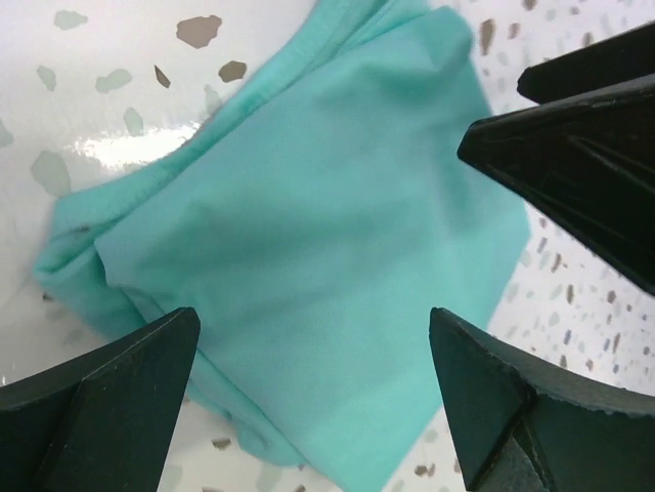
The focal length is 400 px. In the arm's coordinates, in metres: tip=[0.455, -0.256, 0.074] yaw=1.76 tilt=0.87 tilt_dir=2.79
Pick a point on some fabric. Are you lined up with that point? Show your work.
Fabric: at (321, 215)
Going straight down, the gripper lands at: (266, 292)
Gap right in the picture ≈ 0.025 m
Gap up in the picture ≈ 0.035 m
Picture right, in the arm's axes = (cos(yaw), sin(yaw)) = (cos(1.76), sin(1.76)) = (-0.188, 0.982)
Picture up, in the arm's axes = (-sin(yaw), cos(yaw)) = (-0.982, -0.188)
Move = gap right × picture right + gap up × picture up = 0.025 × (-0.188, 0.982) + 0.035 × (-0.982, -0.188) = (-0.039, 0.018) m
New position = tip + move = (0.455, -0.256) + (-0.039, 0.018) = (0.416, -0.238) m
Distance to move = √((-0.039)² + 0.018²) = 0.043 m
Lined up (within 0.02 m)? 0.043 ≥ 0.02, so no
